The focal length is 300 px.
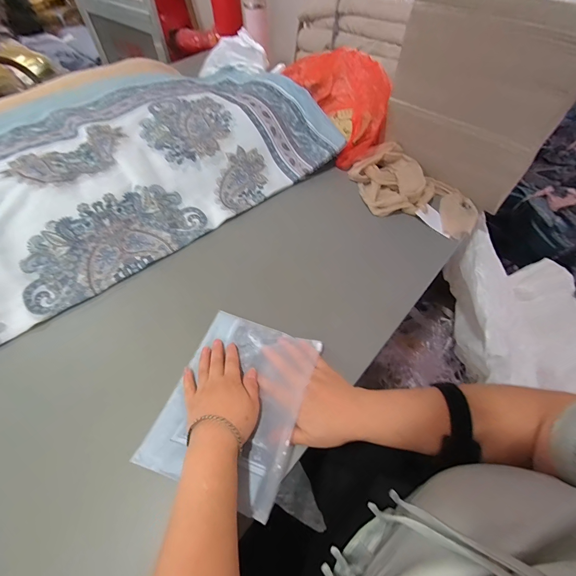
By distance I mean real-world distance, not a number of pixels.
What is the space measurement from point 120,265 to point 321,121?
21.23 inches

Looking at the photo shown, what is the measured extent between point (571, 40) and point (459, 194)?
0.25 metres

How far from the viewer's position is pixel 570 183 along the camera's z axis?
110.2 cm

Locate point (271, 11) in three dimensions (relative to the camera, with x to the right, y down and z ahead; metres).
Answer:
(-0.078, -1.309, 1.404)

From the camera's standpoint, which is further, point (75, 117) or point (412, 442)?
point (75, 117)

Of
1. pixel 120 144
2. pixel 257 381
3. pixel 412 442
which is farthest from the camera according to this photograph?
pixel 120 144

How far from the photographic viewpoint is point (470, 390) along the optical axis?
13.06 inches

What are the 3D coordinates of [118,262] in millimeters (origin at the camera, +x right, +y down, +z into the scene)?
(-302, -45, 530)

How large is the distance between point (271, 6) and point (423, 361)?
1.71 metres

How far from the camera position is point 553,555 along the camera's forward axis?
6.66 inches

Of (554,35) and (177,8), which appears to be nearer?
(554,35)

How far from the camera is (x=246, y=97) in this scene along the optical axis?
2.354ft

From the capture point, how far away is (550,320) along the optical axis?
794mm

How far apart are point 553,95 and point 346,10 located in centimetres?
102.3

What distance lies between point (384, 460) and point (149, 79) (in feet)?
3.24

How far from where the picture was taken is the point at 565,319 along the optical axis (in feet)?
2.64

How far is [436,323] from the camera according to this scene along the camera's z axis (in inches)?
36.80

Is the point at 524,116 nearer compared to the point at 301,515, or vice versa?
the point at 524,116

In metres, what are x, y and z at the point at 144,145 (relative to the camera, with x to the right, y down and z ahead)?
(-0.298, -0.295, 0.615)

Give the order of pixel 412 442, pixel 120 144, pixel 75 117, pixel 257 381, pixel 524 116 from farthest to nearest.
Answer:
pixel 75 117 → pixel 120 144 → pixel 524 116 → pixel 257 381 → pixel 412 442

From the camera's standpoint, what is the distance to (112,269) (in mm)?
522

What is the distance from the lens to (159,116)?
0.67 m

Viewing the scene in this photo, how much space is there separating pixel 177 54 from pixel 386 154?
1.12 meters
